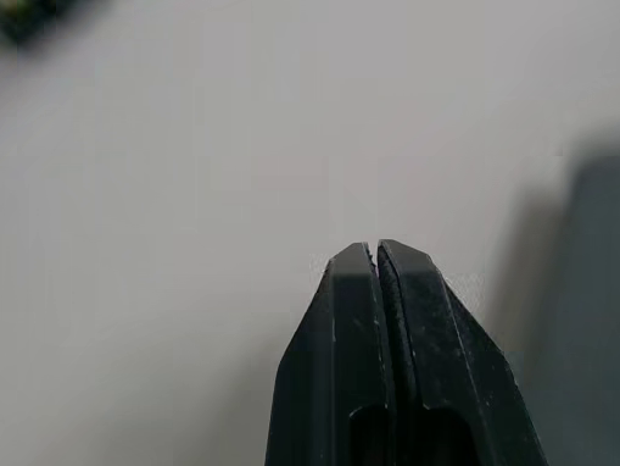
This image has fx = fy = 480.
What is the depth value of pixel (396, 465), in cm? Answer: 6.4
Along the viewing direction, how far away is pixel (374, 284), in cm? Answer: 7.6
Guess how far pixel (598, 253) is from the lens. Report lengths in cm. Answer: 14.6
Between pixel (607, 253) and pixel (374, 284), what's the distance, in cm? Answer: 10.7
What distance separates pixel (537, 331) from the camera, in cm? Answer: 14.1
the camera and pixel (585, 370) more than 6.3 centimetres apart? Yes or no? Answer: yes
